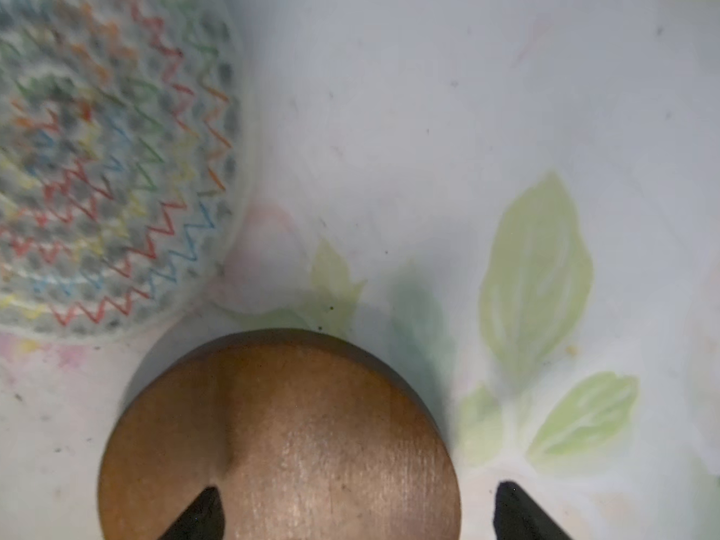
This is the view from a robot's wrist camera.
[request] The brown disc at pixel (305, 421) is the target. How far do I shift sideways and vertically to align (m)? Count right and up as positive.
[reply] -0.013, +0.013
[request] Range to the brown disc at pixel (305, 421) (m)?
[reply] 0.100
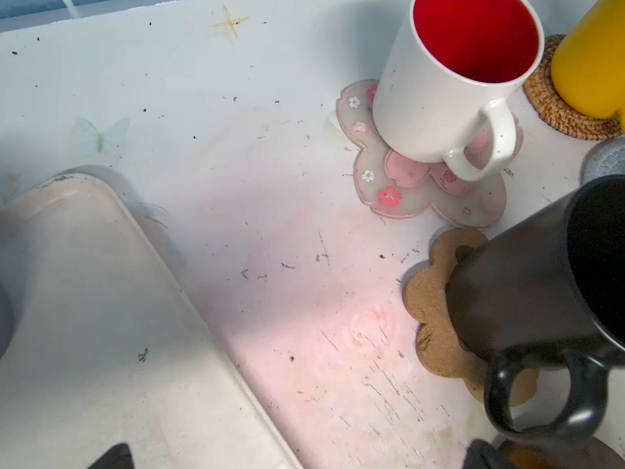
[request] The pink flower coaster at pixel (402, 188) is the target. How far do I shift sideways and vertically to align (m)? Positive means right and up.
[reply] +0.080, +0.012
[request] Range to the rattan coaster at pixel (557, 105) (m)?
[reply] 0.292
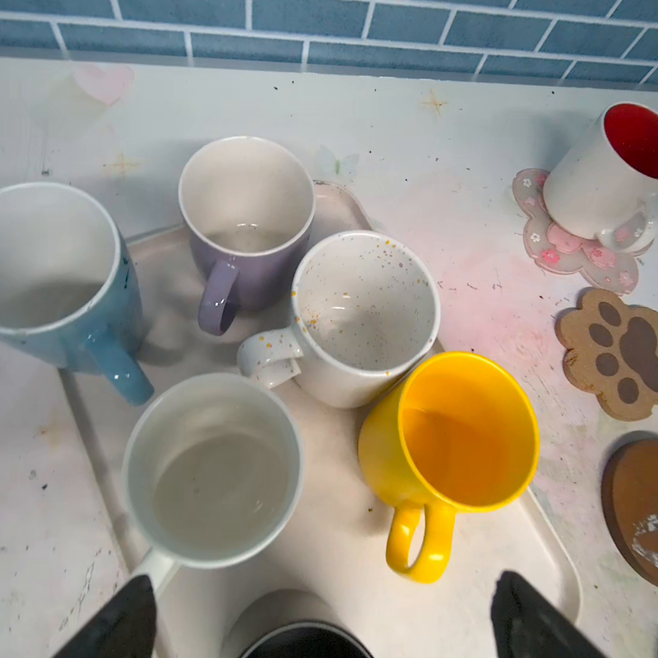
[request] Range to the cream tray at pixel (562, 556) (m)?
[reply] 0.295
